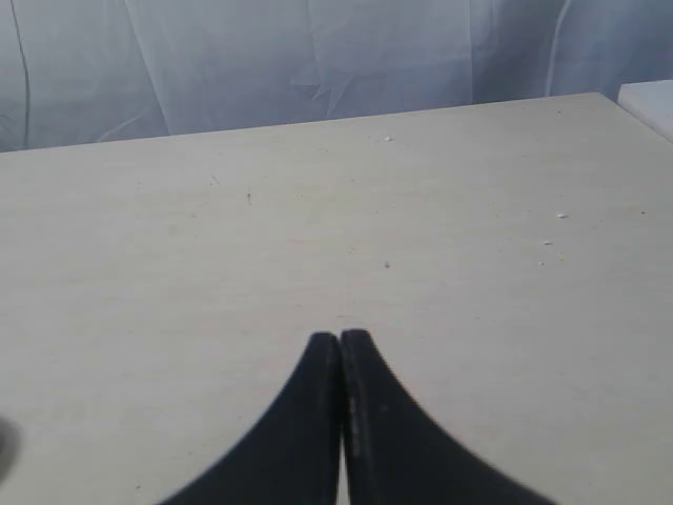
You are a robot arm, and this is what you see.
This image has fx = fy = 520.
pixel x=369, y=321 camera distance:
36.9 cm
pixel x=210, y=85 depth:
80.9 cm
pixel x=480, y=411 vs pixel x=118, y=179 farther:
Pixel x=118, y=179
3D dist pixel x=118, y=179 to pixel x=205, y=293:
26.1 cm
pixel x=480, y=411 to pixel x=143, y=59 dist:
70.8 cm
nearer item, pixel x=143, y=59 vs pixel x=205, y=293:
Pixel x=205, y=293
